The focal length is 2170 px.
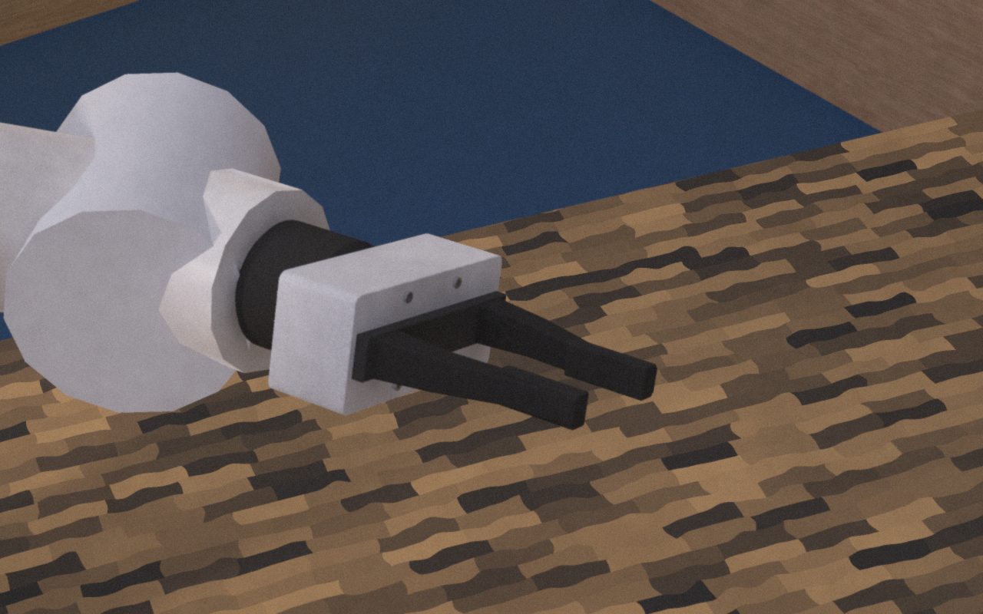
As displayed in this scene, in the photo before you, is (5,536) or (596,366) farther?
(5,536)

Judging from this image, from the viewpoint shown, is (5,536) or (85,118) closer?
(85,118)

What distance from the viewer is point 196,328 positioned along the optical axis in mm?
887

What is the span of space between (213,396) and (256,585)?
0.539 ft

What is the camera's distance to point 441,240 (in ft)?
2.986

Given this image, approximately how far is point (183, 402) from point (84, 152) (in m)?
0.114

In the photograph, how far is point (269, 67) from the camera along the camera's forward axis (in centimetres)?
339.7

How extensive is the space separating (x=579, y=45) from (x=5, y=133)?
2571mm

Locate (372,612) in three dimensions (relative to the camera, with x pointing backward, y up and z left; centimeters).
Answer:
(-107.9, -15.2, 5.9)

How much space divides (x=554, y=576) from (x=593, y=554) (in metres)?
0.026

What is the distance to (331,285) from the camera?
2.720ft

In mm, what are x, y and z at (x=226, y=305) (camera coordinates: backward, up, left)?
(-885, 0, 108)

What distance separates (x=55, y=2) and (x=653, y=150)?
104.2cm

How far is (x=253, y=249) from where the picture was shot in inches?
34.78

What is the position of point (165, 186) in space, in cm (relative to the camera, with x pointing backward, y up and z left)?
(-88.6, 4.9, 13.3)

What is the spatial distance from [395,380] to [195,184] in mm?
136

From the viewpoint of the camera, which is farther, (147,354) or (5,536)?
(5,536)

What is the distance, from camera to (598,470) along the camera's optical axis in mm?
1164

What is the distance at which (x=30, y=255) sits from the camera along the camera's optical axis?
2.887ft

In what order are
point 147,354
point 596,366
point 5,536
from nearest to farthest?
point 596,366 < point 147,354 < point 5,536

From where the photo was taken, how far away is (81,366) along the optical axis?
912mm

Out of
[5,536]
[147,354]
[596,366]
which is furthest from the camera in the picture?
[5,536]

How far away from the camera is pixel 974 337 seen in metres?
1.250
